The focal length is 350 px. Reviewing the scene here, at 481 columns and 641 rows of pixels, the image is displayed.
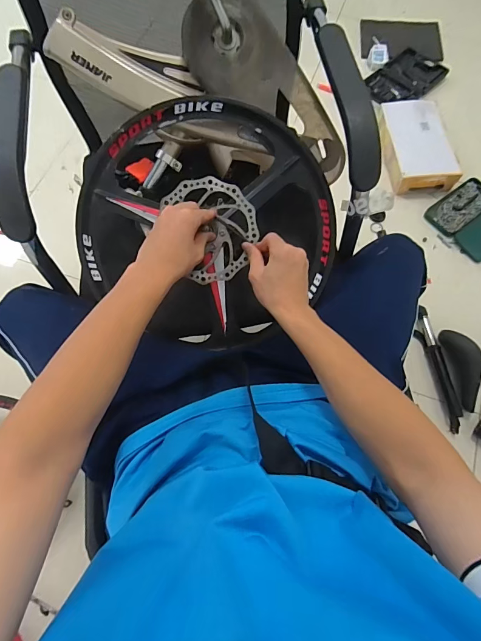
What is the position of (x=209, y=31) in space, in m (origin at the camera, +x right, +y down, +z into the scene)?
(-0.048, -0.450, 0.548)

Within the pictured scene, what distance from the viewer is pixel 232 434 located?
0.375 m

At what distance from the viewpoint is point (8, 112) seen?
19.08 inches

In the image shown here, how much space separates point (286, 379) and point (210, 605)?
294 mm

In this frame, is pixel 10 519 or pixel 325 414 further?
pixel 325 414

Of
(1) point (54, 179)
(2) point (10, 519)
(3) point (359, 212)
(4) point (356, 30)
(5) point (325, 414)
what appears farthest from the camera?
(4) point (356, 30)

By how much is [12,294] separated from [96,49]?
16.32 inches

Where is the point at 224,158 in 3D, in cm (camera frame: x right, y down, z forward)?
(-2.8, -28.2, 61.3)

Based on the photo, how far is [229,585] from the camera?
236mm

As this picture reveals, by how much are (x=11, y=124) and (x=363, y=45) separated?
1.582 m

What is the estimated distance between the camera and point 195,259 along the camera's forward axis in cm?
45.6

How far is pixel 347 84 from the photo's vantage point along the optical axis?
0.508 metres

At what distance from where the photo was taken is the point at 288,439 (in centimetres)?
36.4

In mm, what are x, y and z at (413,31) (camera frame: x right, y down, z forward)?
(730, -1219, 1484)

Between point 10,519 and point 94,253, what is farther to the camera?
point 94,253

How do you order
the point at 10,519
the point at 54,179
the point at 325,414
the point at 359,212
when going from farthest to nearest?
the point at 54,179, the point at 359,212, the point at 325,414, the point at 10,519

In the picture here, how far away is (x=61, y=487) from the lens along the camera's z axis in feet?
0.897

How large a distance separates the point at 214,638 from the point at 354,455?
0.234 m

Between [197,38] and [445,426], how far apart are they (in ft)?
3.425

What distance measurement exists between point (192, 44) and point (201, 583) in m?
0.685

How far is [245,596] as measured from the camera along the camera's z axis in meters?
0.228

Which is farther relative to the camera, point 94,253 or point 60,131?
point 60,131

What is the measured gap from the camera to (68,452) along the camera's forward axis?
0.286 meters
